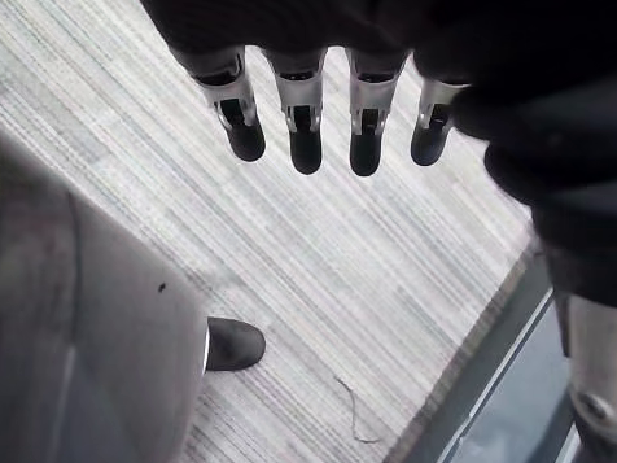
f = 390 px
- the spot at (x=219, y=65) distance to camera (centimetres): 11.9
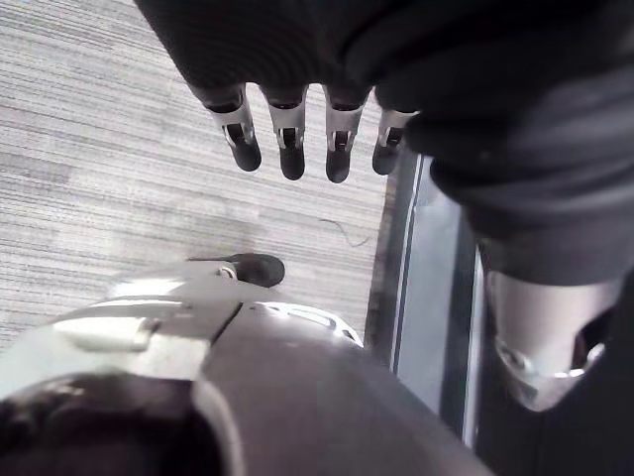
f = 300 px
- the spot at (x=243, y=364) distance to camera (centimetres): 9.6
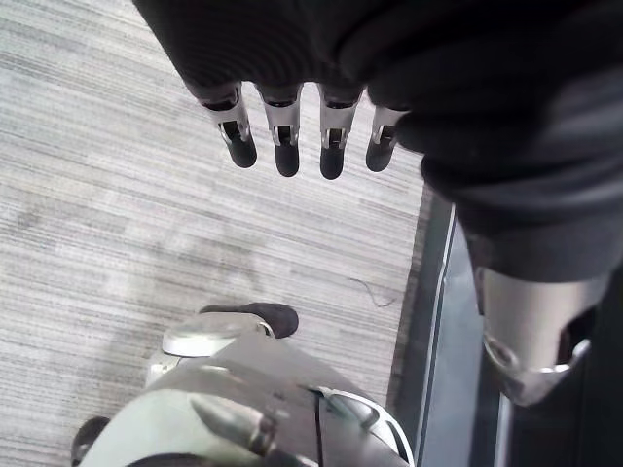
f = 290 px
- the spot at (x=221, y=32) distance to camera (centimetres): 7.2
